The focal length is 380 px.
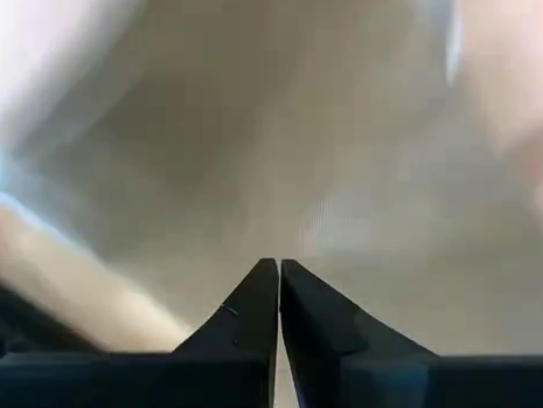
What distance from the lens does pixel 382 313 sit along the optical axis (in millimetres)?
135

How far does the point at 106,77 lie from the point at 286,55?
51mm

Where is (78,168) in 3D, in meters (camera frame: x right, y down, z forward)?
(-0.063, -0.012, 0.119)

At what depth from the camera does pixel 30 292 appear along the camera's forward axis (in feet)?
0.492

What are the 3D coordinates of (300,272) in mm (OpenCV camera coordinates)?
(7, 17, 95)

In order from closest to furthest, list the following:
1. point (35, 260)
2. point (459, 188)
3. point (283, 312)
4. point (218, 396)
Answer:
point (218, 396)
point (283, 312)
point (459, 188)
point (35, 260)

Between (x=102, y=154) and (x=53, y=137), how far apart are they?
0.70 inches

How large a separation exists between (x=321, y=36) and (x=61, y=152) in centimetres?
8.8

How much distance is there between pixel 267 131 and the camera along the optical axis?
10.9 centimetres

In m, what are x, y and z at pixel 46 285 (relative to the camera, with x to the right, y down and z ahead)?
(-0.092, 0.033, 0.147)

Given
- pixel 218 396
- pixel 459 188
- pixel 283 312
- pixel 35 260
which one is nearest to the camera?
pixel 218 396

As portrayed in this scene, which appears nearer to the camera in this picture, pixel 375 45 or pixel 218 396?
pixel 218 396

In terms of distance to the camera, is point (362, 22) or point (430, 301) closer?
point (362, 22)

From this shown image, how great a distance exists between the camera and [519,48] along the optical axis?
9.4 cm

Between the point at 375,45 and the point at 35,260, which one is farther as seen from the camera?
the point at 35,260

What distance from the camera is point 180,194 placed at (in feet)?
0.397

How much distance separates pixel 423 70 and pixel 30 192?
13.0 centimetres

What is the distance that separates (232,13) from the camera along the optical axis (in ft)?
0.316

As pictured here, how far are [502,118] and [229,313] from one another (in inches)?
3.41

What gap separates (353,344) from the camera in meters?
0.061

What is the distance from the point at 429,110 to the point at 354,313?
61 millimetres

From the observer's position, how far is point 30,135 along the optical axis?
0.384ft

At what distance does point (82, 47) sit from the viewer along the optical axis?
102 millimetres
